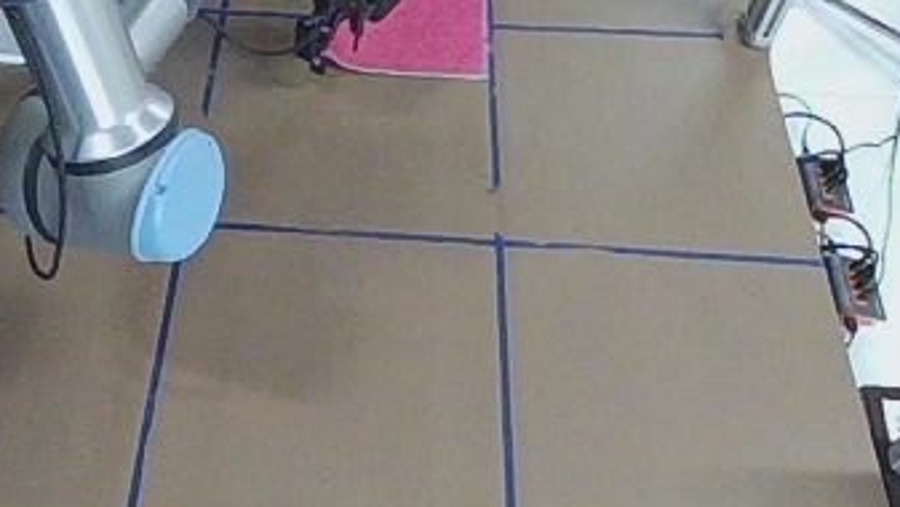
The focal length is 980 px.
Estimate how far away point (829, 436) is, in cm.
108.4
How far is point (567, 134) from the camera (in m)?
1.341
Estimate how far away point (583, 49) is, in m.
1.438
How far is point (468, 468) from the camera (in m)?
1.063
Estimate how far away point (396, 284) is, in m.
1.199
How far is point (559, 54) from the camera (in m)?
1.431
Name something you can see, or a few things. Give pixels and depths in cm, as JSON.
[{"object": "small orange connector box", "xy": [823, 174], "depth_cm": 138.0}]
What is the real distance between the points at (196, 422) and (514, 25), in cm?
77.8
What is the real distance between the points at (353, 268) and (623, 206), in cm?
36.5
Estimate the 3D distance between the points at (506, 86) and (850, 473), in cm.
65.7
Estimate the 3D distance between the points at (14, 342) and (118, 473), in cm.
21.7
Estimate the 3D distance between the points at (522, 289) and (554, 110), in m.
0.311
